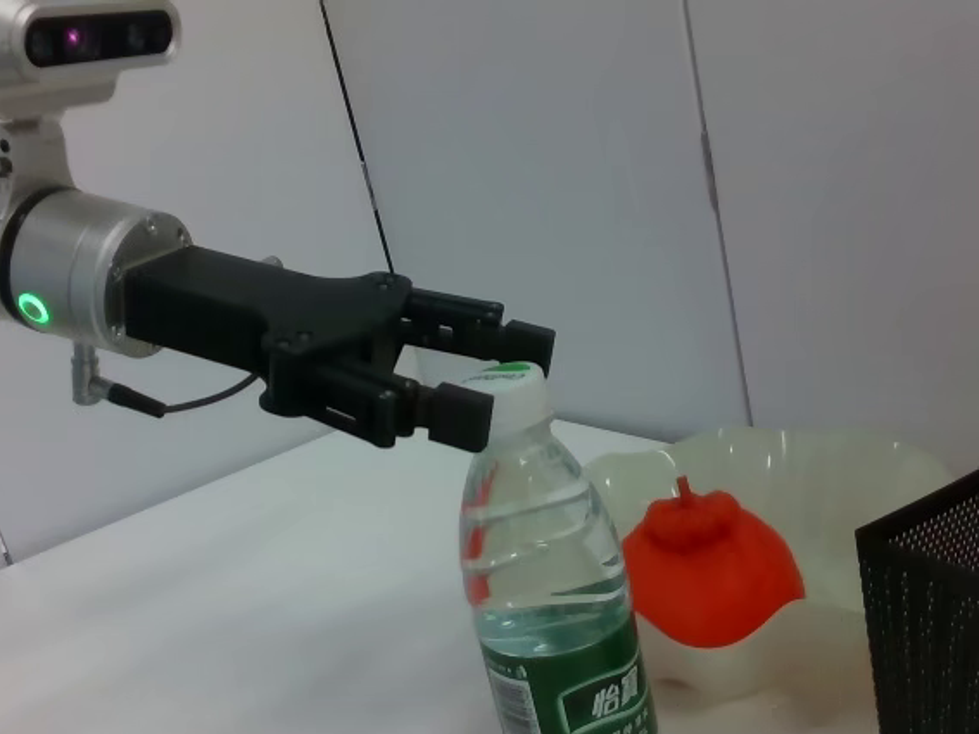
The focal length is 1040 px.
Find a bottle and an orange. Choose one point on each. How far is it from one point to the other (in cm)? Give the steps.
Bottle: pixel (567, 658), depth ≈ 36.9 cm
Orange: pixel (710, 563), depth ≈ 46.7 cm
Gap across the image ≈ 7.8 cm
Depth gap = 46.7 - 36.9 = 9.8 cm
Straight-line distance = √(gap across the image² + depth gap²) = √(7.8² + 9.8²) = 12.5 cm
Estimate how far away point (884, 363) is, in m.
0.593
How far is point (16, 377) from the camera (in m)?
0.834
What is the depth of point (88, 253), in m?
0.371
